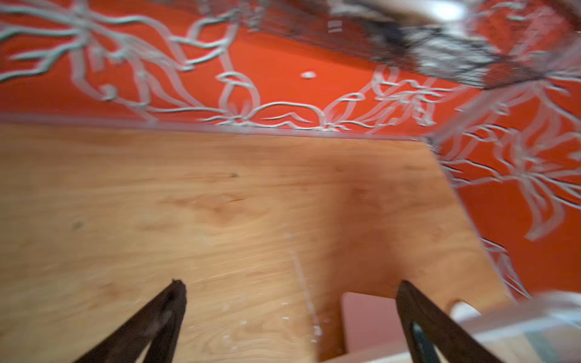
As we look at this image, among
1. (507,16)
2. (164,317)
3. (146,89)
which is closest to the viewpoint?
(164,317)

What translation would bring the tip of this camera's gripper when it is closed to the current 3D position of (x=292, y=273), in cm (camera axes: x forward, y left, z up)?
(25.5, 0.2, -10.7)

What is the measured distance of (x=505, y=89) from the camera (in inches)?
22.36

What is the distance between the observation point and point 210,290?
298 mm

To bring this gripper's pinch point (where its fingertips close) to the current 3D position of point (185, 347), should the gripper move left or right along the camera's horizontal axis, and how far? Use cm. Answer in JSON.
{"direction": "left", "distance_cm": 14.0}

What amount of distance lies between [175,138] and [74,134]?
0.140 metres

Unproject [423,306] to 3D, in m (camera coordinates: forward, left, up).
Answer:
(0.078, -0.049, -0.047)

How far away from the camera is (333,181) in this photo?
473 mm

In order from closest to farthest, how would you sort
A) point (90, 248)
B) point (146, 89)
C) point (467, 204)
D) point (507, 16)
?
point (90, 248) < point (146, 89) < point (507, 16) < point (467, 204)

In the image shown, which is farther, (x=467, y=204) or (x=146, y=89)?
(x=467, y=204)

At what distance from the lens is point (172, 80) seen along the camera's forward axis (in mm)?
334

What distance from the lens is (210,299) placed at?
0.293 m

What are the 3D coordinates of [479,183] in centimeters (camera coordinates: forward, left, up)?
(64.4, -58.8, -2.3)

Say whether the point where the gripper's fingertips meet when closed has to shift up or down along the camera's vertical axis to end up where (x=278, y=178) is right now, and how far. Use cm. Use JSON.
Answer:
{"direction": "up", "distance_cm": 4.4}

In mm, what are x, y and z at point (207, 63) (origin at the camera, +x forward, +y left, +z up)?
(326, 139, 169)

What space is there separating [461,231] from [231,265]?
60.9 cm

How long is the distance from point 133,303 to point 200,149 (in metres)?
0.240

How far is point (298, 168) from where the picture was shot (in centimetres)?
45.3

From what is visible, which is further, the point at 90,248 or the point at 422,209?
the point at 422,209

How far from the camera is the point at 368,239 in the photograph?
0.437 m

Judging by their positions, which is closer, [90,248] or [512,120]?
[90,248]

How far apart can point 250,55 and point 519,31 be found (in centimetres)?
54.9

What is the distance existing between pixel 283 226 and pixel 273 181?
8.8 cm

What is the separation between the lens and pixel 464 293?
1.524 ft

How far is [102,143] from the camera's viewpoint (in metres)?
0.330

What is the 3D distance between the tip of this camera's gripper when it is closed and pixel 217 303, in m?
0.259

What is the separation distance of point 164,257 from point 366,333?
34.5cm
